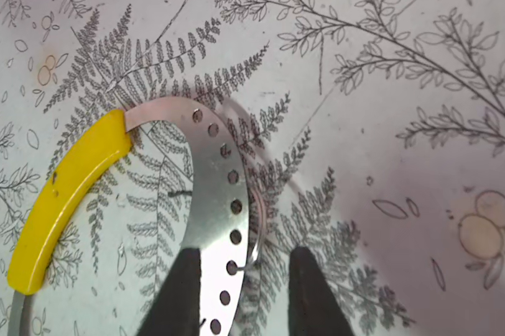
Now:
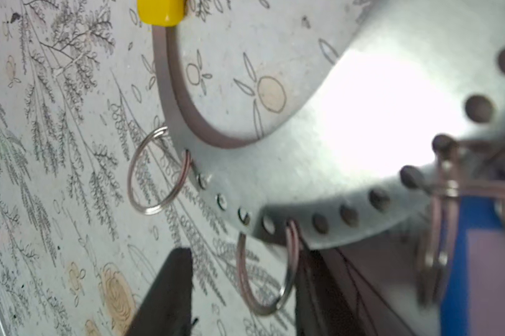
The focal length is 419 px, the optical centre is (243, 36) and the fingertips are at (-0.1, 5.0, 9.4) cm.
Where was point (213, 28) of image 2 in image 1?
[59, 296]
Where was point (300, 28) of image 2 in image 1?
[110, 315]
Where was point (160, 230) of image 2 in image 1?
out of view
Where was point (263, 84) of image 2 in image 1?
out of view
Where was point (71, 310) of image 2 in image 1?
out of view
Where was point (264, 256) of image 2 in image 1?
out of view
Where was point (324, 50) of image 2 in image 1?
[121, 334]
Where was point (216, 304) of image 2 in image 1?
out of view
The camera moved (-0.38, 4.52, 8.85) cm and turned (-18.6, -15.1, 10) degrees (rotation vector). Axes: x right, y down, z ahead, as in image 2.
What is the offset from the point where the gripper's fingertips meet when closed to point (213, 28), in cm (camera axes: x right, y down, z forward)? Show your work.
In image 1: (59, 296)
Lens distortion: small, but non-square pixels can throw off triangulation
Estimated depth ~ 10.9 cm
Right of the camera = (x - centre x) * depth / focal length = (213 - 243) * 10.9 / 419 = -0.8 cm
Down from the camera = (y - centre y) * depth / focal length = (28 - 36) * 10.9 / 419 = -0.2 cm
Offset = (right, down, depth) - fingertips = (-0.8, -0.2, 10.9) - (-0.1, 5.0, 9.4) = (-0.7, -5.2, 1.5) cm
Between the fingers? no
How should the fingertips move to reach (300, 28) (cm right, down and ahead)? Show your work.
In image 1: (110, 315)
Lens distortion: small, but non-square pixels can throw off triangulation
Estimated depth ~ 9.0 cm
Right of the camera = (x - centre x) * depth / focal length = (300 - 243) * 9.0 / 419 = 1.2 cm
Down from the camera = (y - centre y) * depth / focal length = (28 - 36) * 9.0 / 419 = -0.2 cm
Offset = (right, down, depth) - fingertips = (1.2, -0.2, 9.0) - (-0.1, 5.0, 9.4) = (1.3, -5.2, -0.4) cm
Between the fingers? no
